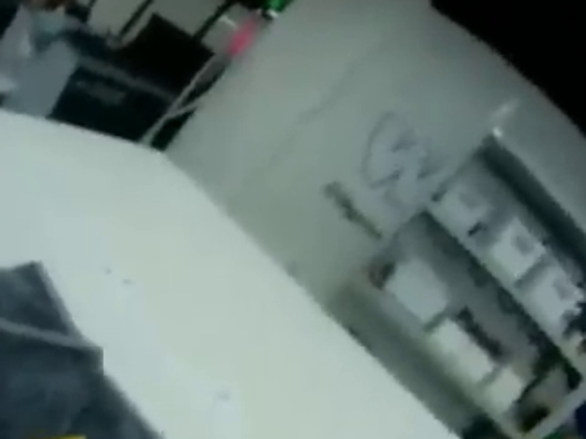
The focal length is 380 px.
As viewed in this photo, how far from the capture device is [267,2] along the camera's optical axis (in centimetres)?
342.3

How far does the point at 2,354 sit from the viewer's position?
0.23 metres

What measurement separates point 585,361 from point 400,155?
200.7 cm

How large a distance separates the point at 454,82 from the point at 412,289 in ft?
4.95

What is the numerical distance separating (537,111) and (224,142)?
235.0 cm

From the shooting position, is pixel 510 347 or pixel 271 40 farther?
pixel 271 40

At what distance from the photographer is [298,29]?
8.869 feet

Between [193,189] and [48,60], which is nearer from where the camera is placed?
[193,189]

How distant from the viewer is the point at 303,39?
2696mm

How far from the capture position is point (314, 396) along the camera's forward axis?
58.9 centimetres

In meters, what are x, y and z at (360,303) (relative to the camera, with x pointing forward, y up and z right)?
(2.613, -0.585, 0.471)

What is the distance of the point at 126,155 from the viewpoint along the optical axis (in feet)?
3.00

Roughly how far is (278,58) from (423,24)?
112.0 cm

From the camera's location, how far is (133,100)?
248.5cm

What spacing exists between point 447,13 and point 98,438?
123.55 inches

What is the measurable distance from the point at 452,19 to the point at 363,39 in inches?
28.19

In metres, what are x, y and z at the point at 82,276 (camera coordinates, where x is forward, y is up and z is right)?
(0.436, -0.065, -0.269)

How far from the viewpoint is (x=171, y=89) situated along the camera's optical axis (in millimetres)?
2752

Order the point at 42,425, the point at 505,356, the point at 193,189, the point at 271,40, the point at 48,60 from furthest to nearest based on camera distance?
the point at 271,40 → the point at 505,356 → the point at 48,60 → the point at 193,189 → the point at 42,425

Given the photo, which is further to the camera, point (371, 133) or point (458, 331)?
point (371, 133)

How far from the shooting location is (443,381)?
2.46 m

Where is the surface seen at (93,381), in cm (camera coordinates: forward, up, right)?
(30.3, -14.6, -19.0)

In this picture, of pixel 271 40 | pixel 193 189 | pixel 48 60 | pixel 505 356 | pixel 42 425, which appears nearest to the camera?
pixel 42 425
